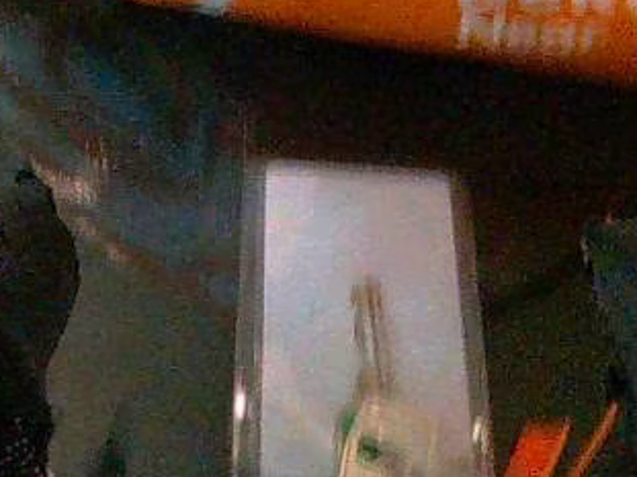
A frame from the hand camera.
<question>Depth of the point at (x=625, y=46) from the viewer? Answer in inches. Roughly is fine.</question>
<answer>8</answer>
<question>Report the depth value at the point at (x=531, y=416). Answer in inches. Roughly is fine.</question>
<answer>8</answer>
<question>Does the gap between the lens and the point at (x=5, y=328) exceed 7 inches? Return a boolean.</question>
<answer>False</answer>
<question>What distance separates the point at (x=23, y=379) from the camera? Answer in inches. Roughly is fine.</question>
<answer>3</answer>
<question>Find the distance between the point at (x=236, y=84) and the camera. Answer in inches. Roughly is fine.</question>
<answer>9</answer>
<question>Distance of the point at (x=168, y=19) relative to the point at (x=5, y=328)? Answer in inches. Roughly is fine.</question>
<answer>7</answer>
<question>What distance separates the point at (x=246, y=437) from the camera? Answer in inches. Roughly is fine.</question>
<answer>8</answer>
<question>How far apart are the point at (x=23, y=379) and the point at (x=625, y=46) in real space, point to point? Answer in inches. Roughly is fine.</question>
<answer>6</answer>
